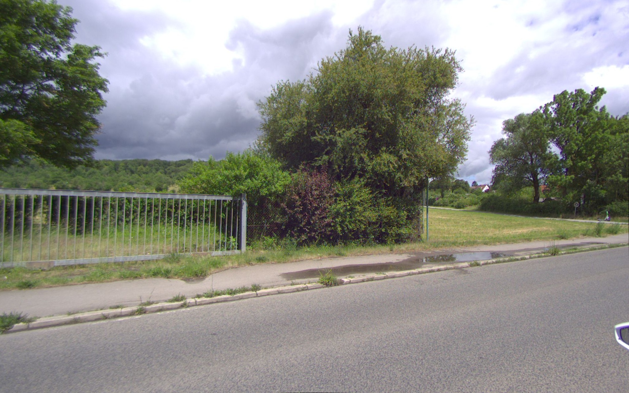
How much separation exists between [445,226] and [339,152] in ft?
53.2

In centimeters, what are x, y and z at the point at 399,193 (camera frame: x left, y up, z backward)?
(-357, 23, -1389)

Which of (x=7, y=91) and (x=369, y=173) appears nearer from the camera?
(x=369, y=173)

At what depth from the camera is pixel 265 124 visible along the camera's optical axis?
13230mm

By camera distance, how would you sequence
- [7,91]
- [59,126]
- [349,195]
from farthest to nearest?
[59,126] > [7,91] > [349,195]

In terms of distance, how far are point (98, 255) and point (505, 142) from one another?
2178 inches

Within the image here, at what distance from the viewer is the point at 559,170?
43.9m

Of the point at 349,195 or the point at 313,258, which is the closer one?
the point at 313,258

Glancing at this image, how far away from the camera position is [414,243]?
1148 centimetres

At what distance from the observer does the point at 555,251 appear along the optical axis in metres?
11.0

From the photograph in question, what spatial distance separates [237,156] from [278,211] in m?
2.15

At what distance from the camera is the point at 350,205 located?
10625mm

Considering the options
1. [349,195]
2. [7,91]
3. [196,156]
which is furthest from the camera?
[7,91]

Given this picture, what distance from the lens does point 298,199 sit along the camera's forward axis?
1016cm

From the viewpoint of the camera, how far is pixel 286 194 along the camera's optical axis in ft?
33.8

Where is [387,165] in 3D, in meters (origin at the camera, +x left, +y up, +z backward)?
(-2.49, 1.14, -11.36)

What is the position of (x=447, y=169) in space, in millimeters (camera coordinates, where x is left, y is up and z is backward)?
(-5403, 1168, -13368)

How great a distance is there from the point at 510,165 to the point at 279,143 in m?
49.6

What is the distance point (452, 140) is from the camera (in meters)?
12.9

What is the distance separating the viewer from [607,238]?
15.2 meters

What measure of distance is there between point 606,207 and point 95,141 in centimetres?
4791

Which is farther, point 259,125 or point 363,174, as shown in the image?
point 259,125

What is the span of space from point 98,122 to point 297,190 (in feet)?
41.2
